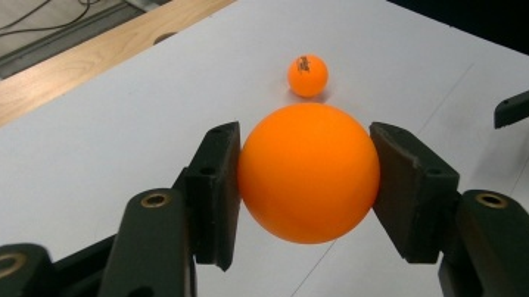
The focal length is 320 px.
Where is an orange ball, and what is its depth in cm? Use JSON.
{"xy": [307, 77], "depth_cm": 30.3}
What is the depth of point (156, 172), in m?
0.271
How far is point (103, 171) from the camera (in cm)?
27.0
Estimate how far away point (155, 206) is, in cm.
7.4
